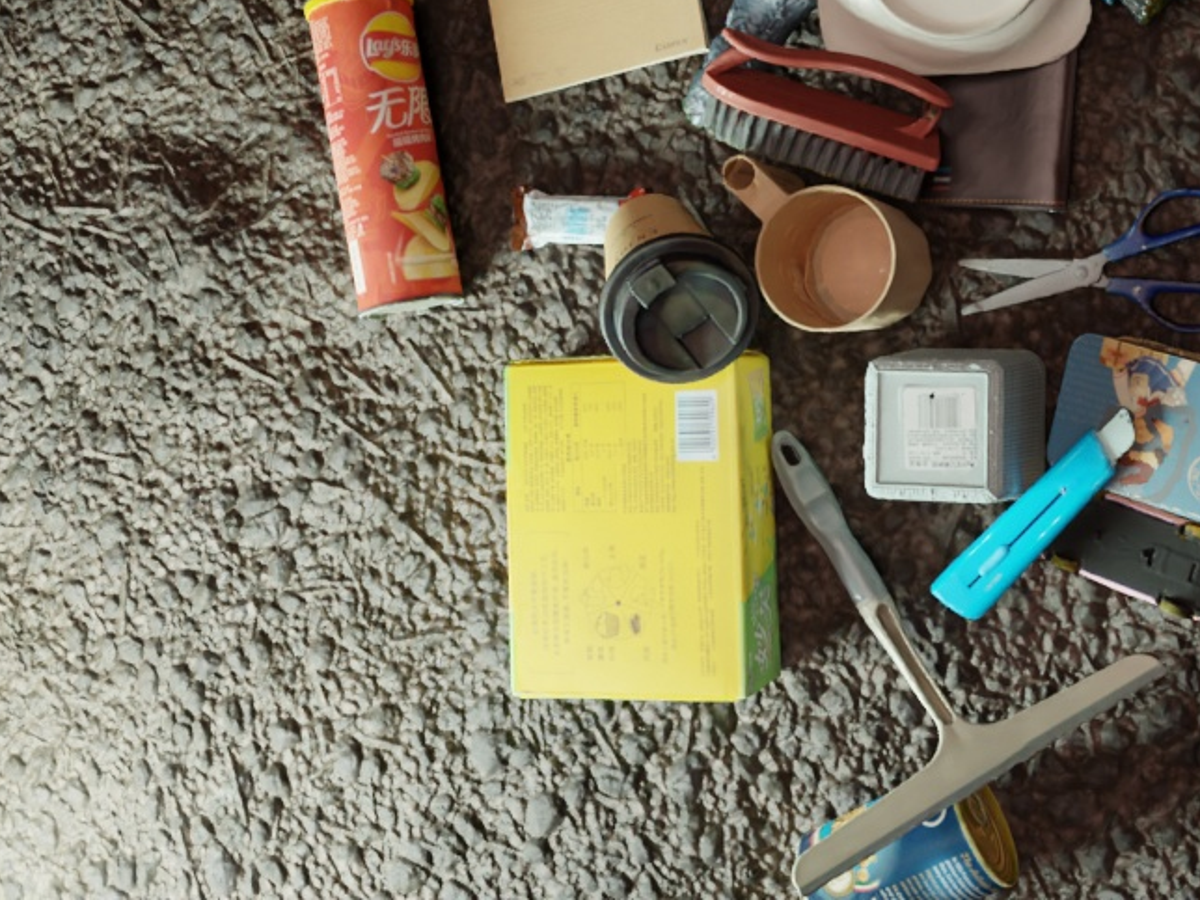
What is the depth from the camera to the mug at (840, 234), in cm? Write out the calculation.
Edges: (724, 183), (930, 247)
Real span parallel to the image plane ≈ 12.9 cm
Apparent span = sqrt((930 - 724)^2 + (247 - 183)^2) = 216 px
Focal length ≈ 1710 px
Depth = focal length * real span / apparent span = 1710 * 12.9 / 216 = 102.1 cm
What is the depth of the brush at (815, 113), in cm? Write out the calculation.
Edges: (700, 75), (942, 149)
Real span parallel to the image plane ≈ 14.9 cm
Apparent span = sqrt((942 - 700)^2 + (149 - 75)^2) = 253 px
Depth = focal length * real span / apparent span = 1710 * 14.9 / 253 = 100.7 cm
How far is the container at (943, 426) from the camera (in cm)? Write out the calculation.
Edges: (863, 429), (1046, 429)
Real span parallel to the image plane ≈ 10.6 cm
Apparent span = 1046 - 863 = 183 px
Depth = focal length * real span / apparent span = 1710 * 10.6 / 183 = 99.0 cm
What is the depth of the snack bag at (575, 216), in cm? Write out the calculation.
Edges: (514, 194), (622, 204)
Real span parallel to the image plane ≈ 7.0 cm
Apparent span = sqrt((622 - 514)^2 + (204 - 194)^2) = 108 px
Depth = focal length * real span / apparent span = 1710 * 7.0 / 108 = 110.8 cm
